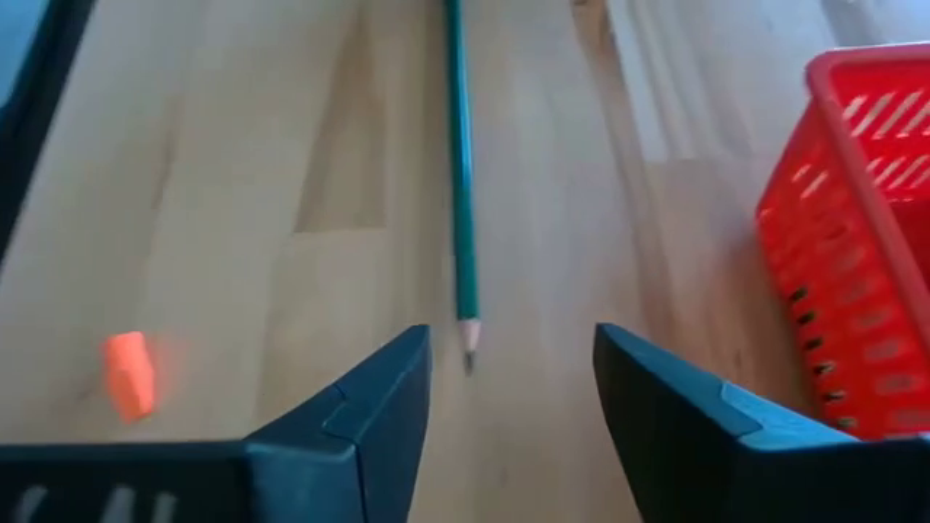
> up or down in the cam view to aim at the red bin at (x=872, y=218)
up
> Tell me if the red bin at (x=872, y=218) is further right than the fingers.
Yes.
